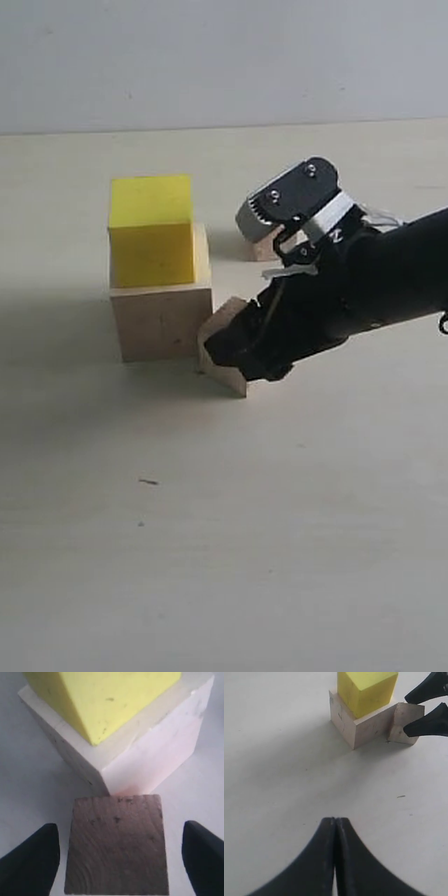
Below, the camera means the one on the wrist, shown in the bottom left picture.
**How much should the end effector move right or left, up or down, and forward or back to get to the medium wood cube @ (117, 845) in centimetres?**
left: 0.2 cm, down: 0.0 cm, back: 0.4 cm

